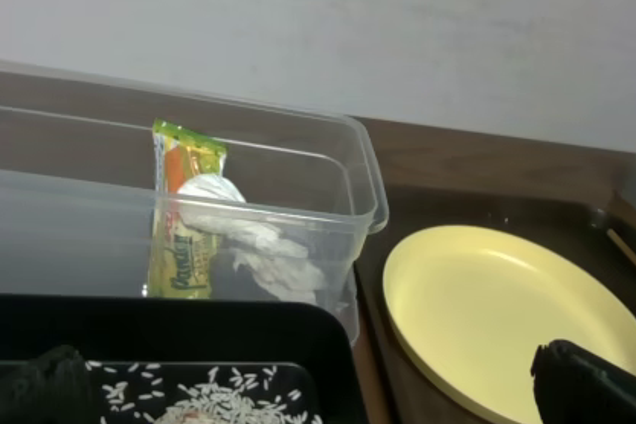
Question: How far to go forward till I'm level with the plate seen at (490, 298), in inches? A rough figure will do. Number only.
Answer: 9

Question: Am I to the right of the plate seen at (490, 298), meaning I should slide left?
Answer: No

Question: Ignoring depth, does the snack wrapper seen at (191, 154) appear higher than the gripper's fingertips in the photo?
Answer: Yes

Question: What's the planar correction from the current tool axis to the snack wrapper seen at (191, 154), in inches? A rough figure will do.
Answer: left: 3, down: 2

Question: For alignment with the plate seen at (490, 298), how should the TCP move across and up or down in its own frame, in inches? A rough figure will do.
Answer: right: 5, down: 6

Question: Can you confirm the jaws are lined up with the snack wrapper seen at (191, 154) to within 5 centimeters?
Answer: No

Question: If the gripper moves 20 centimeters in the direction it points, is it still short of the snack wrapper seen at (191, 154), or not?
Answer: Yes

